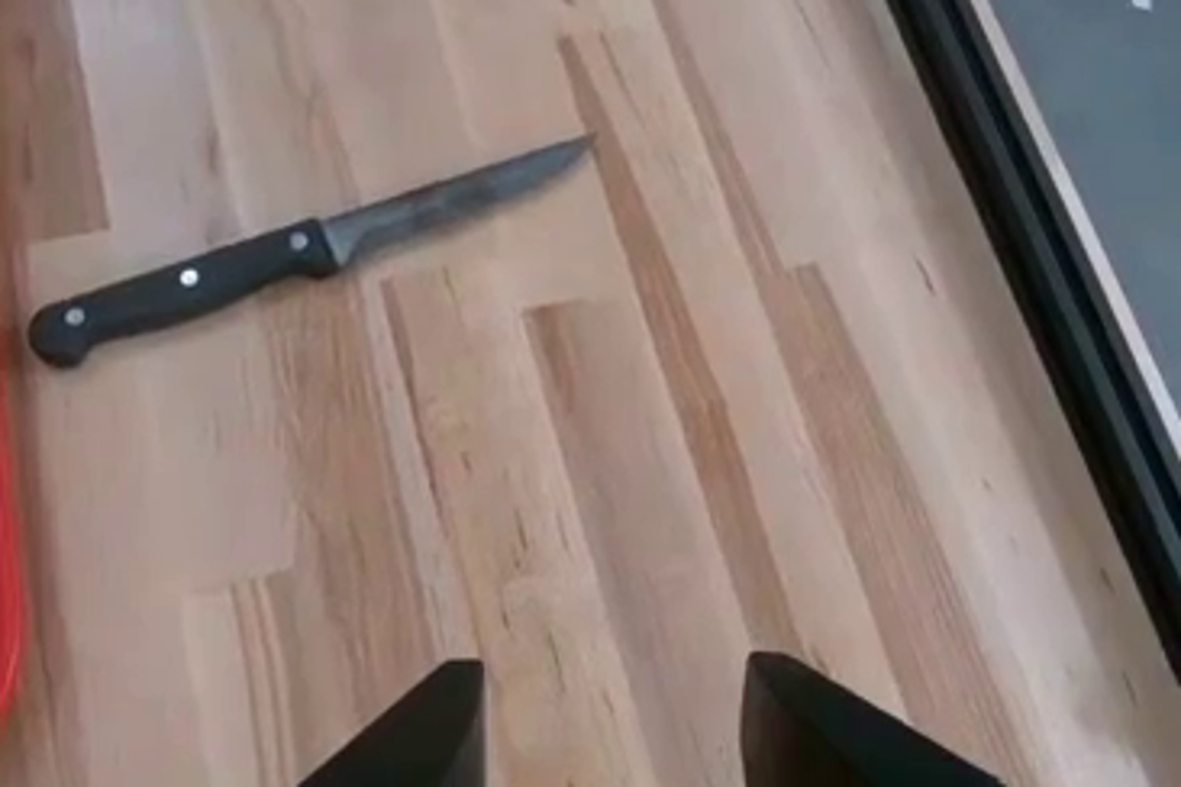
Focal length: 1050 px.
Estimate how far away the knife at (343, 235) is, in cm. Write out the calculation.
Real size: about 20.7 cm
Opposite edges: (34, 345), (585, 150)
Size in pixels = sqrt((585 - 34)^2 + (345 - 150)^2) = 584 px
Distance from the camera = focal length * real size / size in pixels = 1050 * 20.7 / 584 = 37.2 cm
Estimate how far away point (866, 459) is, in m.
0.369
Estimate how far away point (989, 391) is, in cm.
38.0
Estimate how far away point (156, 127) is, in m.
0.384
